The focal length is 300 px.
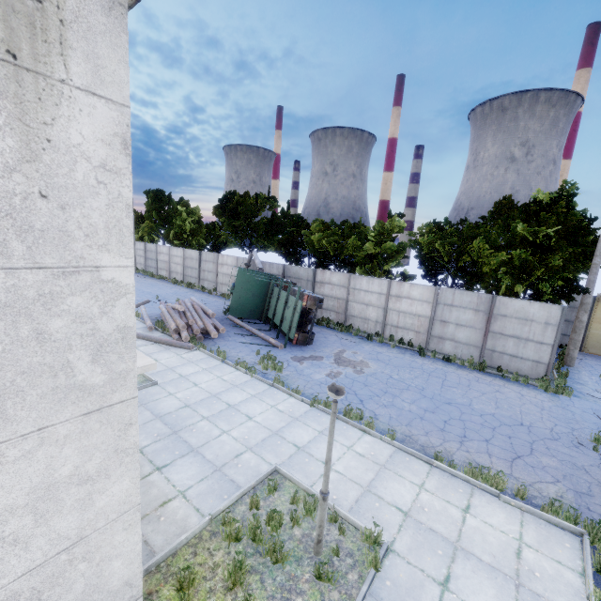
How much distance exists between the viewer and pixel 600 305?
19.0m

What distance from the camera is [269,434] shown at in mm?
8891

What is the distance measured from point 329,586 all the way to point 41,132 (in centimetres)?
714

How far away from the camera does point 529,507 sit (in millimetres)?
6879

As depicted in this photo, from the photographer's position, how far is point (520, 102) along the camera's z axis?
71125 millimetres

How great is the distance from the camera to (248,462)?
7719mm

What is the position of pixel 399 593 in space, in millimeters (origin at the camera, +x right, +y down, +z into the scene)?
(1677, 4951, 5086)

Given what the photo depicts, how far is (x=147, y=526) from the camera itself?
5.86m

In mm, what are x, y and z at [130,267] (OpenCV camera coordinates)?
(-1623, -317, 2861)

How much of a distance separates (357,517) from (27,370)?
6653 millimetres

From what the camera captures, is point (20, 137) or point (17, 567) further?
point (17, 567)

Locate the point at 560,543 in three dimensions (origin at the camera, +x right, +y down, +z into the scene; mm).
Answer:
(5384, 5033, 6230)

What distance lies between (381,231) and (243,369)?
1340 centimetres

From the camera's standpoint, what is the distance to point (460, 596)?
16.8ft

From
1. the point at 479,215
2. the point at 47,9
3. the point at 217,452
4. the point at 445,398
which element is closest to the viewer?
the point at 47,9

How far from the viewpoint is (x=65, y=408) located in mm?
2658

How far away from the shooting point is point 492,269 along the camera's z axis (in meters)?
17.7

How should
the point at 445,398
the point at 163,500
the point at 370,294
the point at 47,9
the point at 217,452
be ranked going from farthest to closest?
1. the point at 370,294
2. the point at 445,398
3. the point at 217,452
4. the point at 163,500
5. the point at 47,9

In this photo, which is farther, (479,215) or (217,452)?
(479,215)

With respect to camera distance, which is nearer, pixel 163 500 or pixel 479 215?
pixel 163 500

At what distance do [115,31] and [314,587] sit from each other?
303 inches

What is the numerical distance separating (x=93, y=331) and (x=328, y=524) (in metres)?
6.09

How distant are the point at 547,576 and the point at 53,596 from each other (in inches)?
306
